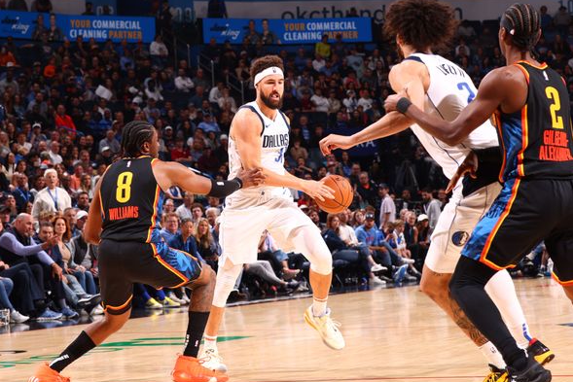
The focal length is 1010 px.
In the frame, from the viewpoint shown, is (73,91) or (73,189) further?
(73,91)

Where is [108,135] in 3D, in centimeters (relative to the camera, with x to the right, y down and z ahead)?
(-319, -99, 1825)

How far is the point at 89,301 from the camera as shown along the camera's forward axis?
40.5 feet

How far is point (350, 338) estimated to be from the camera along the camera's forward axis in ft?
28.4

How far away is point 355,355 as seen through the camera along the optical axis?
7482 mm

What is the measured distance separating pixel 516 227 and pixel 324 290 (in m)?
2.67

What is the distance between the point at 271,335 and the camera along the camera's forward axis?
9336 millimetres

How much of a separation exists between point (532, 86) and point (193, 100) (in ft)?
59.8

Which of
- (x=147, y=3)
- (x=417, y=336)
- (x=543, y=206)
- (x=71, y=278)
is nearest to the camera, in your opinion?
(x=543, y=206)

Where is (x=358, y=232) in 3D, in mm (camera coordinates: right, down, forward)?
(1256, 730, 17583)

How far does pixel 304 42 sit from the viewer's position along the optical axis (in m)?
26.3

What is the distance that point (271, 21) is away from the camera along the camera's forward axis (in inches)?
1026

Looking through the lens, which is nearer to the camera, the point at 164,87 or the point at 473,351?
the point at 473,351

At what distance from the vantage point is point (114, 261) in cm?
634

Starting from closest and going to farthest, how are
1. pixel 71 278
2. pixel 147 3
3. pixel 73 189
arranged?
pixel 71 278 < pixel 73 189 < pixel 147 3

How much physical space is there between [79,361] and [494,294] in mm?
3802

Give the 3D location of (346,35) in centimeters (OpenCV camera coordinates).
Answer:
(159, -409, 2656)

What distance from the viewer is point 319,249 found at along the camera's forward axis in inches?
272

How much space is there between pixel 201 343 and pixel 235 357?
0.85 m

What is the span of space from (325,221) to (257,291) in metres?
3.56

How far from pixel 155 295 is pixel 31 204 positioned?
7.19 ft

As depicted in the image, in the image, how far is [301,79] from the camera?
24095 millimetres

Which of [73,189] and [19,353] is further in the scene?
[73,189]
